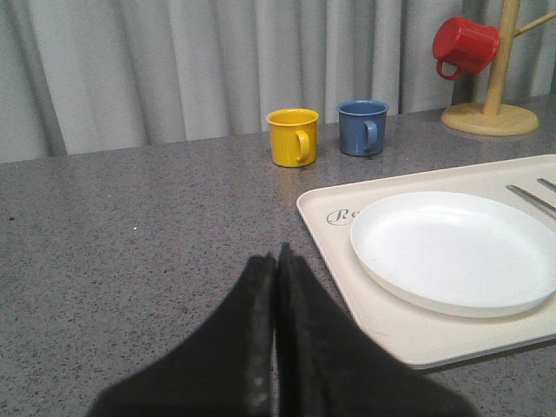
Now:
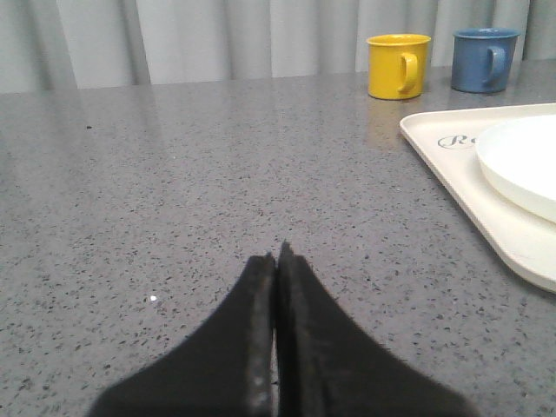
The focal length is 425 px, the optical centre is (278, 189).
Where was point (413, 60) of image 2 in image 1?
[305, 137]
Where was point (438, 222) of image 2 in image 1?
hidden
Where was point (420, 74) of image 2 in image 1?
[312, 146]
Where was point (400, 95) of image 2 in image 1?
[298, 163]
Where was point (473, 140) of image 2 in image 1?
[353, 214]
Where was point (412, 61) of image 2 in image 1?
[304, 138]
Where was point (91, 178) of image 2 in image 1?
[25, 285]
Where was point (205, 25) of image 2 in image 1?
[118, 99]
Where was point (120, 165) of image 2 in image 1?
[50, 267]
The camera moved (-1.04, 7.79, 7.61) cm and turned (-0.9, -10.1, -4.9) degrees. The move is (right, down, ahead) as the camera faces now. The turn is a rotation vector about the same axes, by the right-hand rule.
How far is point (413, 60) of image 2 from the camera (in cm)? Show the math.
In image 1: (305, 137)
Lens distortion: small
Corrected for the turn = (305, 137) rotated by (0.9, 10.1, 4.9) degrees = (387, 134)
Shift in y = 134 - 60 = 74 px
Pixels from centre = 134 - 189 = -55 px
Depth = (focal length * move down - pixels from centre * move ahead) / shift = (425 * 7.79 - (-55) * 7.61) / 74 = (3310.75 - (-418.55)) / 74 = 3729.3 / 74 = 50.4 cm
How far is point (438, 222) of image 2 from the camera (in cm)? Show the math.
In image 1: hidden, so can't triangulate
Depth: about 27.8 cm
